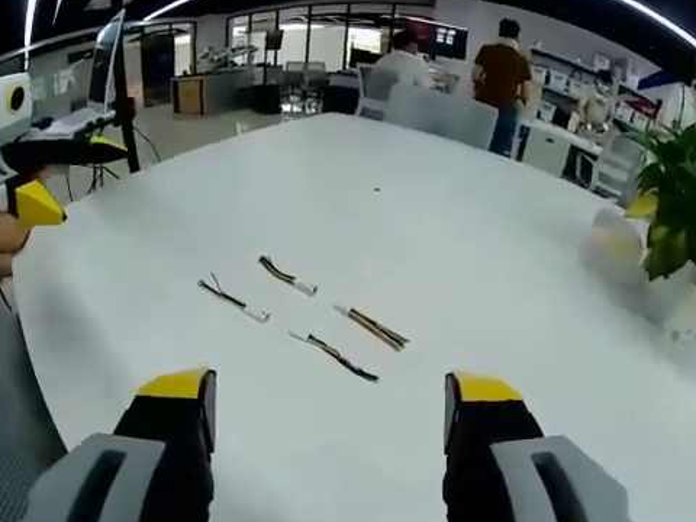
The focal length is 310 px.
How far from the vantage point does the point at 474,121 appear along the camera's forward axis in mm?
965

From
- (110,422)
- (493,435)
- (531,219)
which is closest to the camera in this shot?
(493,435)

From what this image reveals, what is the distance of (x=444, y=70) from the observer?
3088mm

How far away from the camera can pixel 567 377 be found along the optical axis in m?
0.253

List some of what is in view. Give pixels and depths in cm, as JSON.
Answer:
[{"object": "white bench", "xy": [458, 238], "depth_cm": 45.1}]

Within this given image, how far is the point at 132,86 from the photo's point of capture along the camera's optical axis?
12.643 feet

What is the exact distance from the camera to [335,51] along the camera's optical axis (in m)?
4.997

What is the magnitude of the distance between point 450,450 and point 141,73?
6406 millimetres

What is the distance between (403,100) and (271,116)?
11.990 feet

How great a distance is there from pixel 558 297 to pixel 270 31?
17.203 feet

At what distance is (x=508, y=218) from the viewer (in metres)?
0.529

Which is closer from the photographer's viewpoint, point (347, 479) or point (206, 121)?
point (347, 479)

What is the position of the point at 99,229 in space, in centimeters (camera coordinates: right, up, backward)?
(-40.5, 4.4, -37.9)

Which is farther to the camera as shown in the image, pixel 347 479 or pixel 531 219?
pixel 531 219

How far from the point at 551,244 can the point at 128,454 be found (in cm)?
60.4

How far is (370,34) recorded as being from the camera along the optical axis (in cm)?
467.1

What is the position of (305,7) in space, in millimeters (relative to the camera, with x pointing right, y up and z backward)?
(-747, 5080, -4577)

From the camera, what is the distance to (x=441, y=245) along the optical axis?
43.3 centimetres
